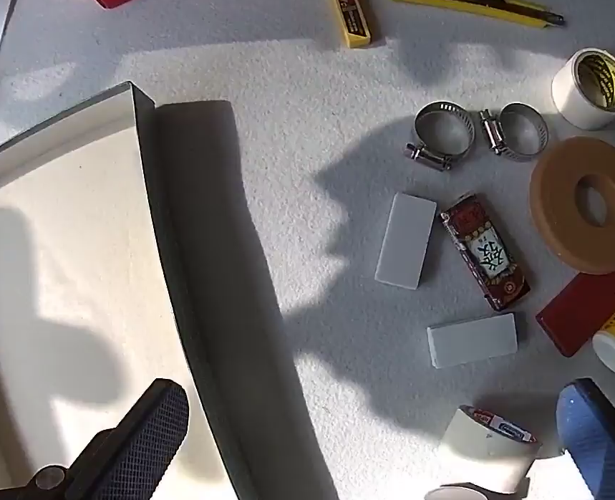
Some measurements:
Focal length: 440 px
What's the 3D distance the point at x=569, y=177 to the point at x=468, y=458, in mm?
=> 171
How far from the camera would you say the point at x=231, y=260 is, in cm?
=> 26.0
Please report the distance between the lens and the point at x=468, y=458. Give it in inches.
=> 8.0
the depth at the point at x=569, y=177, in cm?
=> 22.4
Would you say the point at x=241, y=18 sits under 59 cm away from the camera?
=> yes
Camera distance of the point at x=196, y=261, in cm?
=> 26.2
